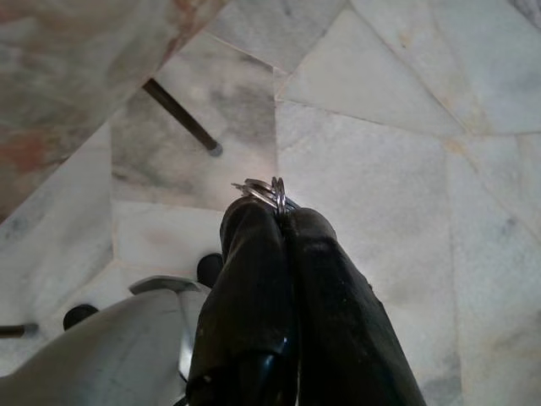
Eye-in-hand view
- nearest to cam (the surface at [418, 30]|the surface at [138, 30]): the surface at [138, 30]
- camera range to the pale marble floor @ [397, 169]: 0.669 m
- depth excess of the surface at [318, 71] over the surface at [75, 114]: 0.317 m
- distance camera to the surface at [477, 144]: 0.678 m
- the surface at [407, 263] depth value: 0.658 m
